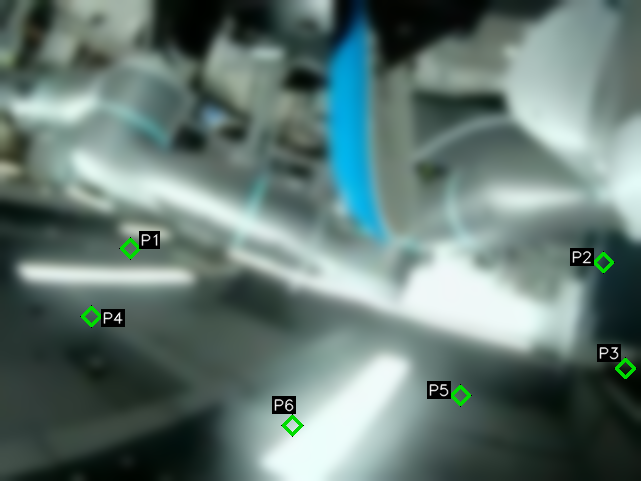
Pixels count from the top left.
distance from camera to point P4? 3.36 meters
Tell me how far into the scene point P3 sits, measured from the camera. 3.83 meters
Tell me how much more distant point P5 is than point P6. 1.24 meters
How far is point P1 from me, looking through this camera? 5.27 meters
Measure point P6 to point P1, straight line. 3.80 meters
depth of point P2 1.39 meters
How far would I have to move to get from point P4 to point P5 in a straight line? 4.16 meters
